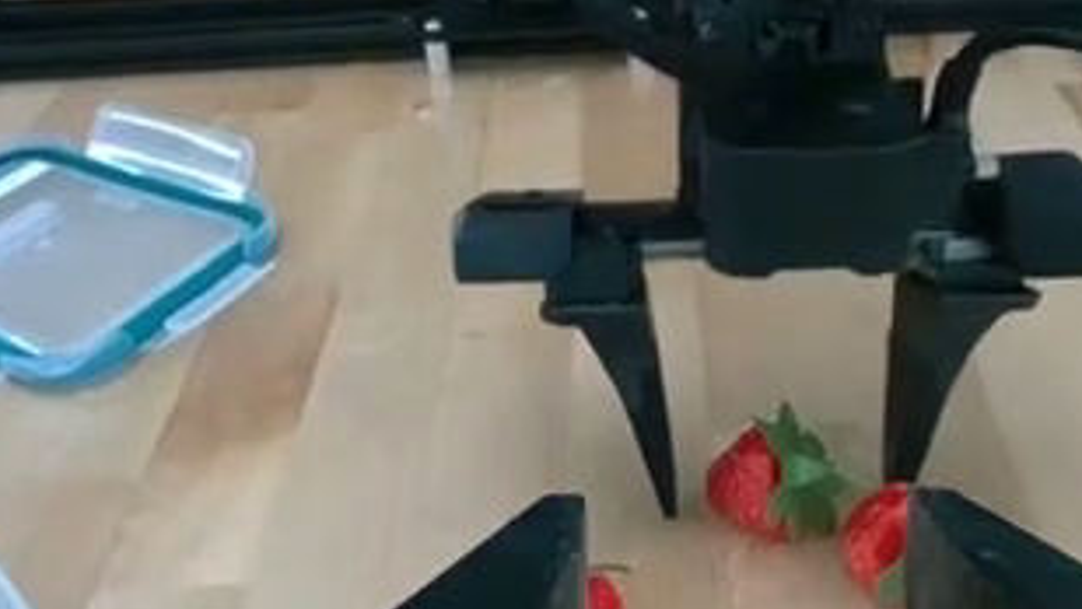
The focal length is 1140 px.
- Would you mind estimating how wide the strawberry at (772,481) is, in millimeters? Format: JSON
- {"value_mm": 34}
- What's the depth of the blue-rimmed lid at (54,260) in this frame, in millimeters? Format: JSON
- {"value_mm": 463}
